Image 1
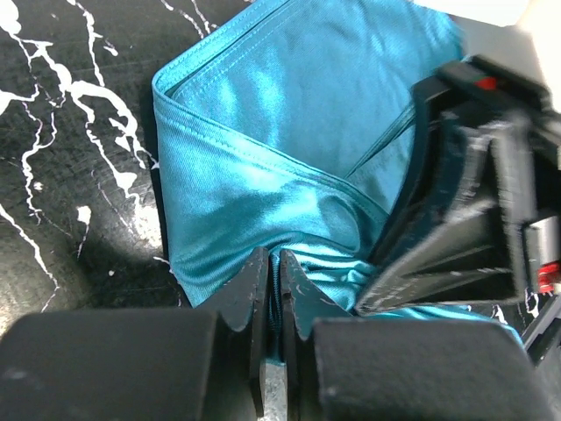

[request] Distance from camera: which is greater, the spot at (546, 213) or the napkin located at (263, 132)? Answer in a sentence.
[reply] In terms of distance to the camera, between the spot at (546, 213) and the napkin located at (263, 132) the larger belongs to the napkin located at (263, 132).
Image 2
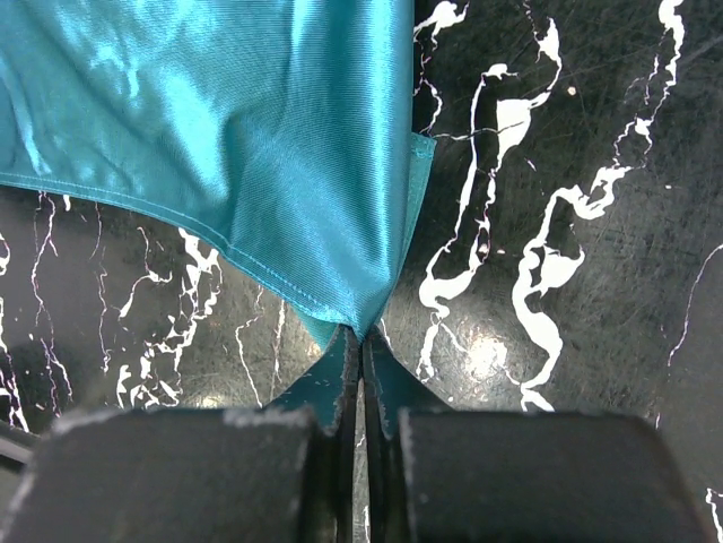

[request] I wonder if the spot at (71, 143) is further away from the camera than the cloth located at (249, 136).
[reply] Yep
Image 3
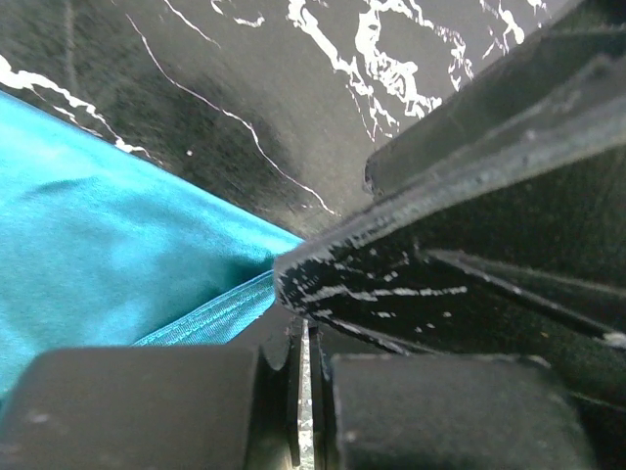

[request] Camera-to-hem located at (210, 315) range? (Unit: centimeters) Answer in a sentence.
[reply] The z-distance from the camera to the hem located at (210, 315) is 14.6 cm.
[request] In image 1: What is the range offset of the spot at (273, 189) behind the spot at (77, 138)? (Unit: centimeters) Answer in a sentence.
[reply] The extra depth of the spot at (273, 189) over the spot at (77, 138) is 3.9 cm.
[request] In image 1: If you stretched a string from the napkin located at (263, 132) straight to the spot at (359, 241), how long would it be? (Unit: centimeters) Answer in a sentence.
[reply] The direct distance between the napkin located at (263, 132) and the spot at (359, 241) works out to 8.2 cm.
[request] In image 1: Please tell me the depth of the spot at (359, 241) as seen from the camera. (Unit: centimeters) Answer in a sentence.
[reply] The distance between the lens and the spot at (359, 241) is 19.6 cm.
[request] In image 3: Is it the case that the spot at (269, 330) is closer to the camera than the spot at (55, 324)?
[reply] Yep
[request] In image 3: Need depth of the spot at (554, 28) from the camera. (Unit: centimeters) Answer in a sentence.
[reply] The spot at (554, 28) appears at a camera distance of 9.2 cm.
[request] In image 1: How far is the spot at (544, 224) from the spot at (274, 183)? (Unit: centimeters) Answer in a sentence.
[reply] The real-world distance between the spot at (544, 224) and the spot at (274, 183) is approximately 11.6 cm.
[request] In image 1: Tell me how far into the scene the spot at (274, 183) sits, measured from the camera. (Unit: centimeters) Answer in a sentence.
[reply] The distance between the camera and the spot at (274, 183) comes out to 17.2 cm.
